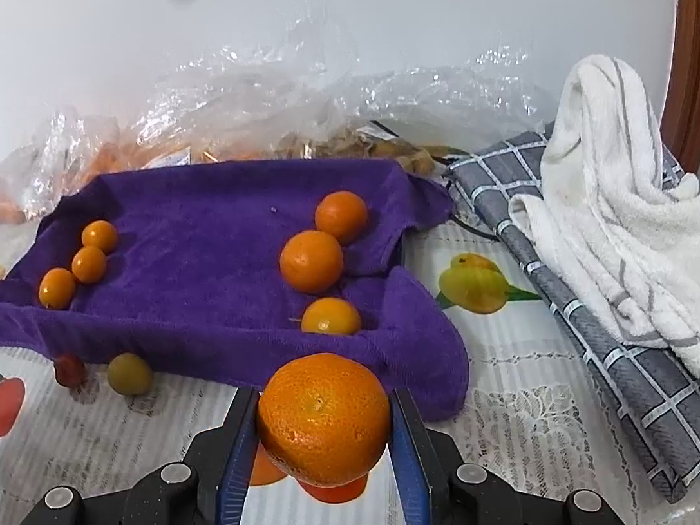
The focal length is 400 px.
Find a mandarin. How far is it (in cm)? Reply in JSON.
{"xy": [324, 412], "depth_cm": 10.0}
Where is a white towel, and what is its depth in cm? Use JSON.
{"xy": [639, 250], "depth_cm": 18.6}
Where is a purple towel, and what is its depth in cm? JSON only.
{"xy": [192, 293], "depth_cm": 27.9}
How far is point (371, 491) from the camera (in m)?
0.17
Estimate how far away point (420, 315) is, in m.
0.20
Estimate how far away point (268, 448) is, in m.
0.10
